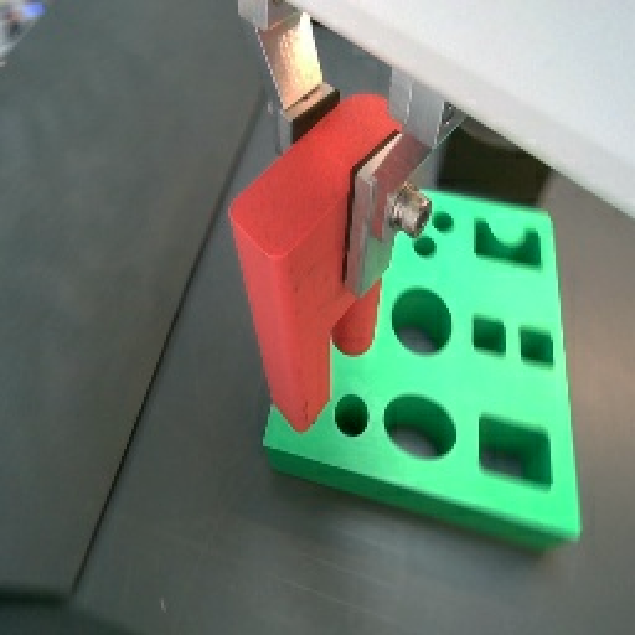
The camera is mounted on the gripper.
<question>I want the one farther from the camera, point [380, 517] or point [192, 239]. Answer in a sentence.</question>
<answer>Point [192, 239] is further.</answer>
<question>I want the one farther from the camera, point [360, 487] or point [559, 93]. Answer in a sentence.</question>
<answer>Point [360, 487] is further.</answer>
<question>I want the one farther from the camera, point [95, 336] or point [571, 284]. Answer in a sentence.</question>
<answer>Point [571, 284] is further.</answer>
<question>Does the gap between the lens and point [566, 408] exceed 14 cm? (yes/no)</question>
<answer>yes</answer>
